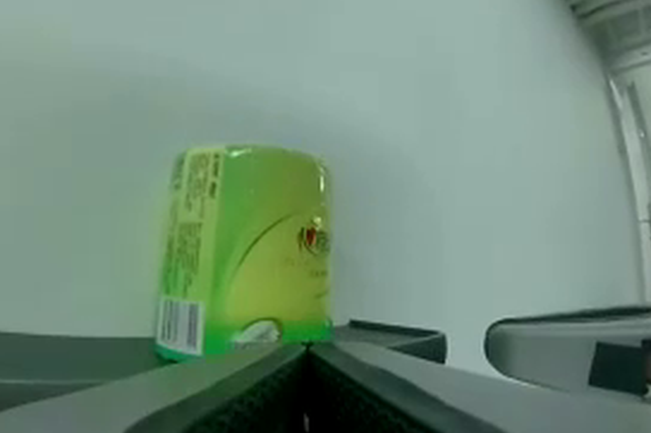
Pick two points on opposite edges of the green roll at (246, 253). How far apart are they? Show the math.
Real size ≈ 8.5 cm
Opposite edges: (161, 253), (329, 253)
Size in the image = 329 - 161 = 168 px
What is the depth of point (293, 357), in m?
0.095
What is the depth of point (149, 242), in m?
0.209
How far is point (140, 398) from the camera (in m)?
0.064
